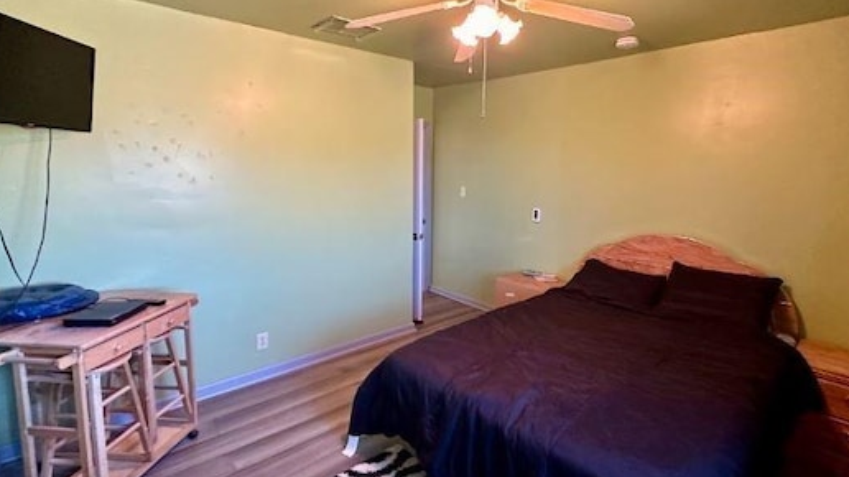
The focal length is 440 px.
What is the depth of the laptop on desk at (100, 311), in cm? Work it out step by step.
Endpoints: (62, 324), (148, 303)
Real size ≈ 39.7 cm
Size in pixels = √((148 − 62)² + (324 − 303)²) = 89 px
Depth = focal length × real size / size in pixels = 440 × 39.7 / 89 = 196.3 cm
